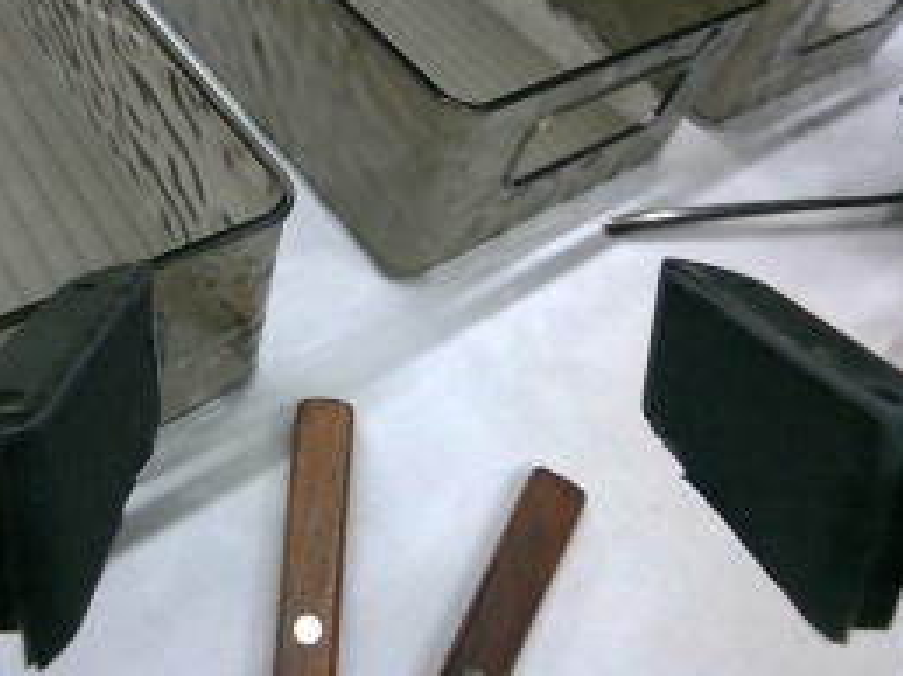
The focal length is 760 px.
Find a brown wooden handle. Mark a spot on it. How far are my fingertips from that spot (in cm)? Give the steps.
Where the fingertips would meet: pixel (410, 307), depth ~ 11.4 cm
Brown wooden handle: pixel (551, 506), depth ~ 20.3 cm
Forward = object depth - fingertip depth = 20.3 - 11.4 = 8.9 cm
Right of the fingertips ~ 4.5 cm
Down from the fingertips ~ 5.9 cm
Distance = sqrt(forward**2 + right**2 + down**2) = sqrt(8.9**2 + 4.5**2 + 5.9**2) = 11.6 cm
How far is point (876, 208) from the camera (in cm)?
32.4
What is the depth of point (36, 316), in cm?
8.3
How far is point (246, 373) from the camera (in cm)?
21.4
